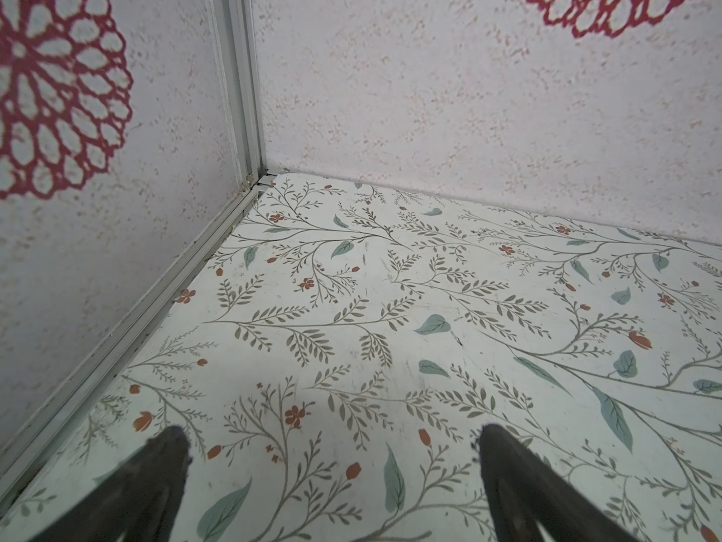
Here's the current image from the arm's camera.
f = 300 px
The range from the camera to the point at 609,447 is twenty-one centimetres.
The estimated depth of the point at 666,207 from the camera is forty-two centimetres.
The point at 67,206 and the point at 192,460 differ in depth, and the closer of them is the point at 192,460.
